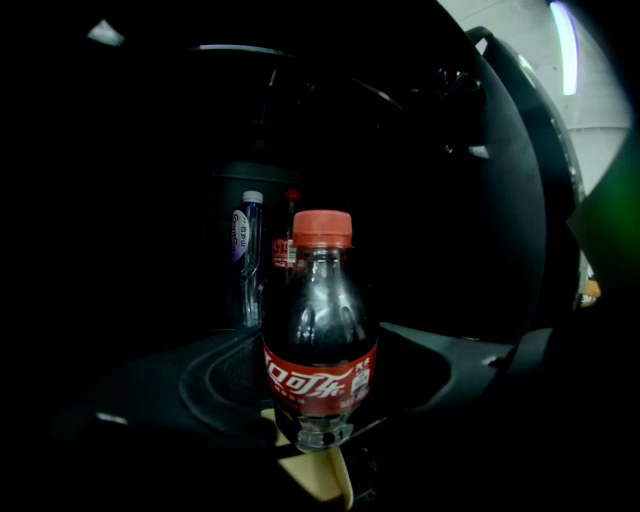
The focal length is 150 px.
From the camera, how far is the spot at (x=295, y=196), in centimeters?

24.0

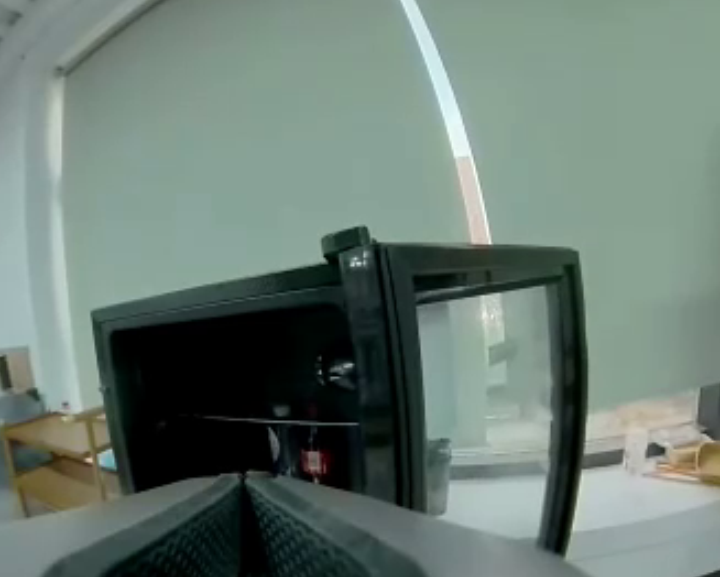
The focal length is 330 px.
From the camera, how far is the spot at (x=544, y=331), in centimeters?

43.9

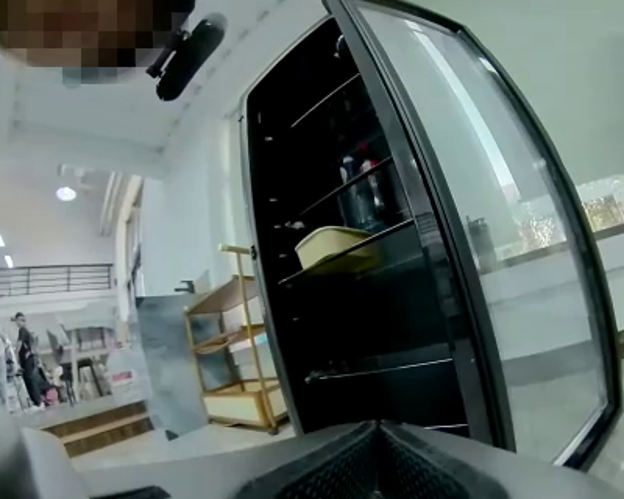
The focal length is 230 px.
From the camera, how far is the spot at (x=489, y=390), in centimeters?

16.1

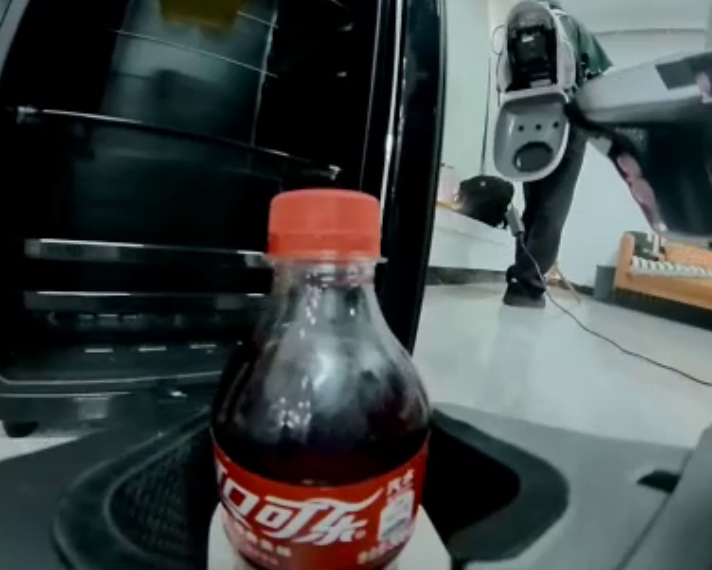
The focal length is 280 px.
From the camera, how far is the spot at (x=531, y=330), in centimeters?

83.3

